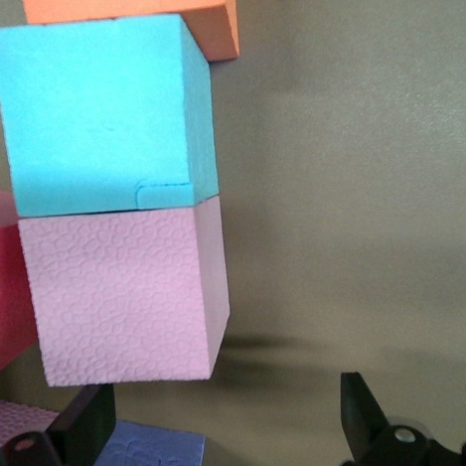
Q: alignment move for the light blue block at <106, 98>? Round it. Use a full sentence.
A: The in-plane displacement between the gripper axis and the light blue block at <106, 98> amounts to 1 inch left and 4 inches up.
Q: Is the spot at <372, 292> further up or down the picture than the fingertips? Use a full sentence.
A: In the picture, the spot at <372, 292> appears further up.
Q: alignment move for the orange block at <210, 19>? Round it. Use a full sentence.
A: The in-plane displacement between the gripper axis and the orange block at <210, 19> amounts to 0 inches left and 5 inches up.
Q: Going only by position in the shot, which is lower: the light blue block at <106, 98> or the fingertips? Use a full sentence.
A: The fingertips are lower in the shot.
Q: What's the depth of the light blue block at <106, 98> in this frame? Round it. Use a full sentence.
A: In this image, the depth of the light blue block at <106, 98> is roughly 5 inches.
